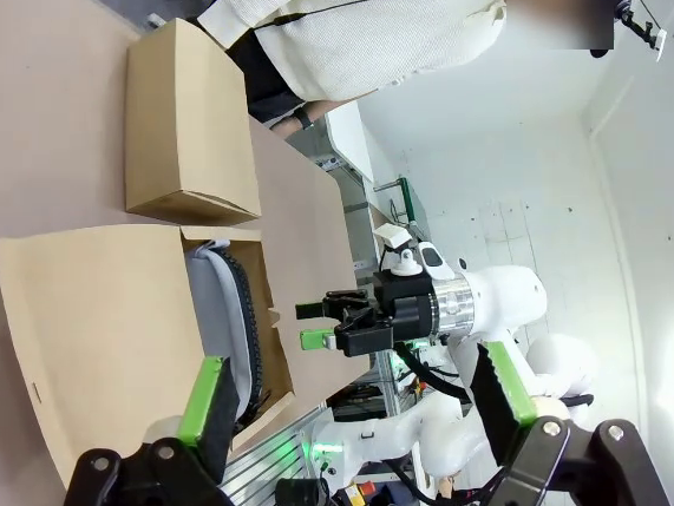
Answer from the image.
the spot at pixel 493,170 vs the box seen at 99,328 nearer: box seen at 99,328
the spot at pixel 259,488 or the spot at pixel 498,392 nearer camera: spot at pixel 498,392
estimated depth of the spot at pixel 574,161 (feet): 10
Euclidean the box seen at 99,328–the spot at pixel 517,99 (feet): 11
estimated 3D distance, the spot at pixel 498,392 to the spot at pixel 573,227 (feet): 11
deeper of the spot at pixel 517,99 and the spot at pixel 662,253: spot at pixel 517,99
